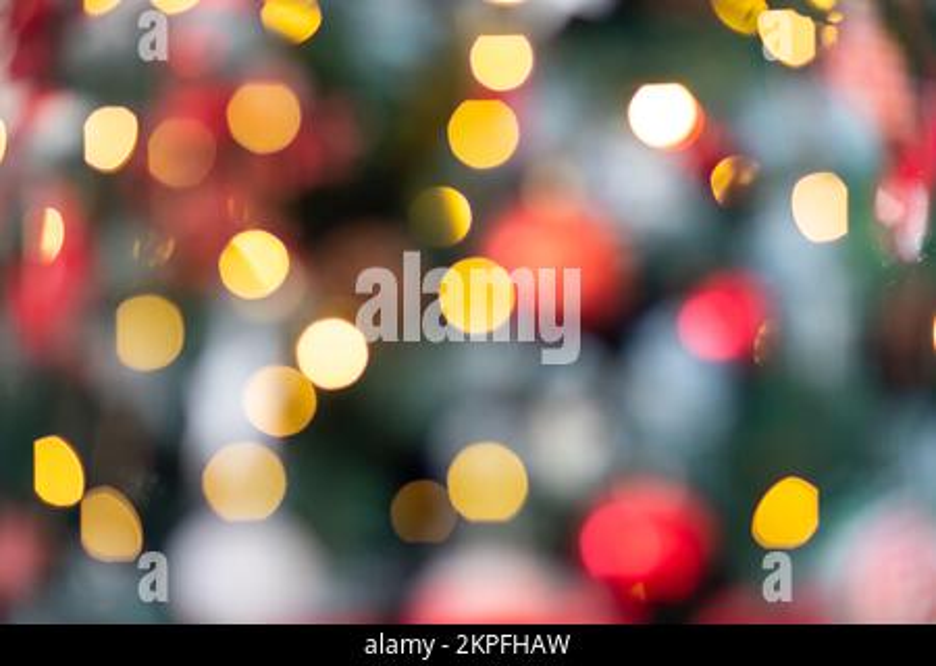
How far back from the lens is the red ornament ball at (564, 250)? Roughly 94.4 cm
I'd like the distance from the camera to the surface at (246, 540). Roughly 94.9 cm
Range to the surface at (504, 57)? Roughly 95.0 cm
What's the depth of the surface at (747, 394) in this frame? Roughly 94.3 cm
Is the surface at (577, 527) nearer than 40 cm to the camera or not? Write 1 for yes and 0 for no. 0
